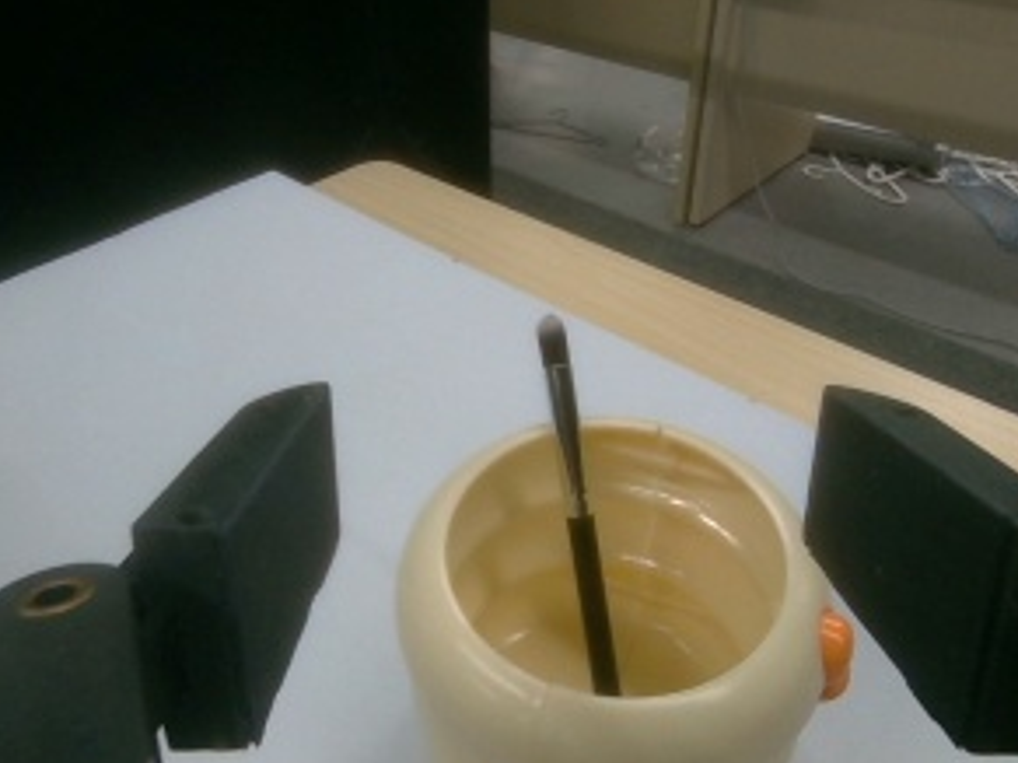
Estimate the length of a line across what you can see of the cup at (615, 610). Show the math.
True size: about 9.2 cm
Opposite edges: (400, 610), (823, 610)
Size in pixels = 823 - 400 = 423 px
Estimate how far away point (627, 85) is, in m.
2.34
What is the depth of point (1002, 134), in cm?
125.4
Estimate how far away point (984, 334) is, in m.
1.44
